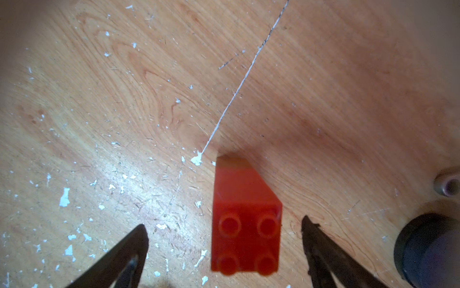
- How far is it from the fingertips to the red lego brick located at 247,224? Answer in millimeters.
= 29
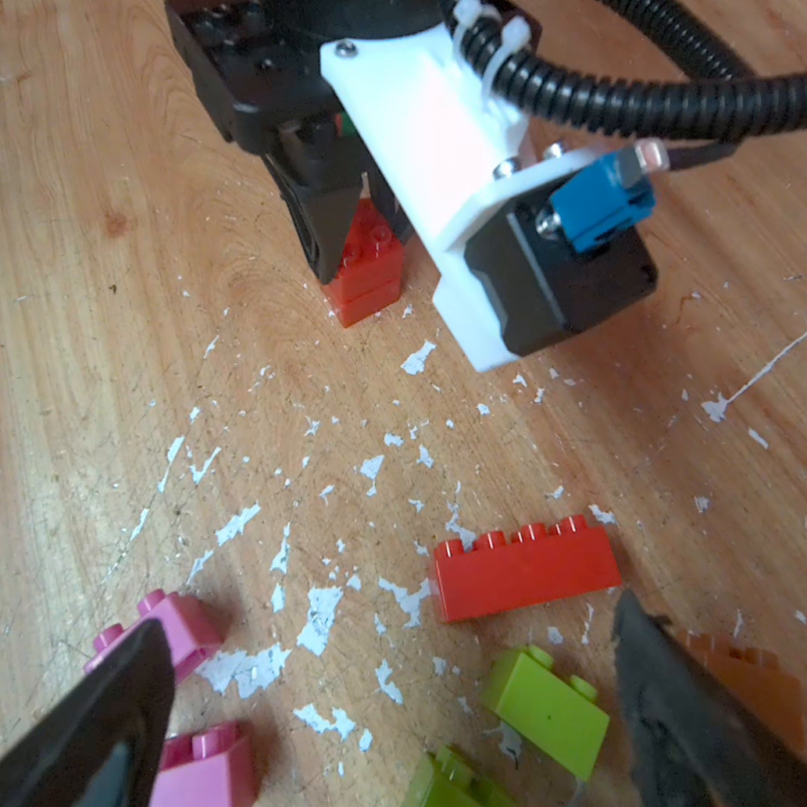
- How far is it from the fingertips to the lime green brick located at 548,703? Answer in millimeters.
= 105
